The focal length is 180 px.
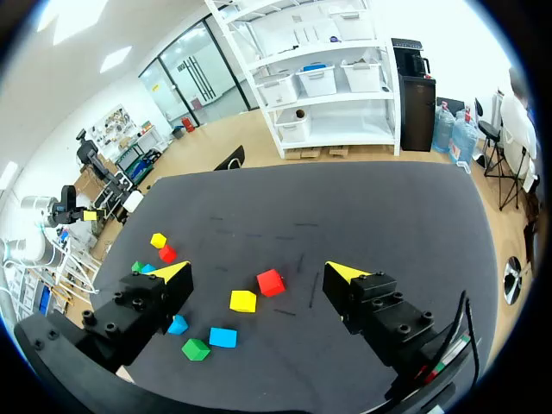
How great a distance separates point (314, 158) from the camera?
1648mm

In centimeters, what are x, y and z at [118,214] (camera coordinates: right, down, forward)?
(-274.8, 25.7, 263.2)

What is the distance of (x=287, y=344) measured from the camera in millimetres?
197

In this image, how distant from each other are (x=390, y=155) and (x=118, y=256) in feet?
6.488

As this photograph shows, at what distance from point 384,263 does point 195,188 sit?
0.557m

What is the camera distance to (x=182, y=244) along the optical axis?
0.418m

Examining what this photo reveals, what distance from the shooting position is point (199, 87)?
3472 millimetres

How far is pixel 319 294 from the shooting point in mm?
235

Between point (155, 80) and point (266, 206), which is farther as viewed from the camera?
point (155, 80)

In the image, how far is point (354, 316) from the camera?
0.202 feet

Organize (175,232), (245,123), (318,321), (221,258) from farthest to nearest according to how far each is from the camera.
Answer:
(245,123)
(175,232)
(221,258)
(318,321)

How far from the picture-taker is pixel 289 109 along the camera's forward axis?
1633 mm

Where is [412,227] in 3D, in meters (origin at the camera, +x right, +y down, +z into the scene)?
(0.254, 0.045, 0.232)

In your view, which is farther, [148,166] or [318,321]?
[148,166]

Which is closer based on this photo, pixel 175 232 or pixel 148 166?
pixel 175 232

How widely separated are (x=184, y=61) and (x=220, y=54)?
3.346ft

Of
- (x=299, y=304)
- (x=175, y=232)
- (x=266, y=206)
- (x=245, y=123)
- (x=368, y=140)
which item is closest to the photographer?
(x=299, y=304)

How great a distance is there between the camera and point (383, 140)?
124.8 cm

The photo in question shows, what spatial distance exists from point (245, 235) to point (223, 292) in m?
0.126

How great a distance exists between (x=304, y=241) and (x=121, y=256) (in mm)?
639

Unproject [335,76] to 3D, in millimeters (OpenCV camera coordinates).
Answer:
(655, -1151, 1302)

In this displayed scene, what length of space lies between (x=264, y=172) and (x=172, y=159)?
3631 millimetres

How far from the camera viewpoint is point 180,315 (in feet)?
0.923
